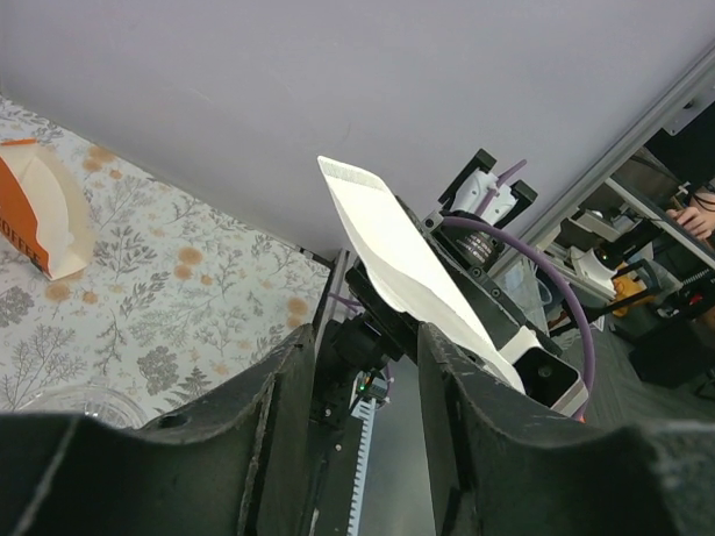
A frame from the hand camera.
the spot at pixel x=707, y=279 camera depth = 373 cm
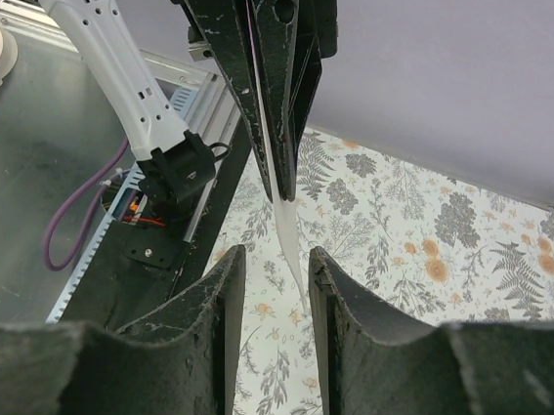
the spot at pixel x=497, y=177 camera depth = 80 cm
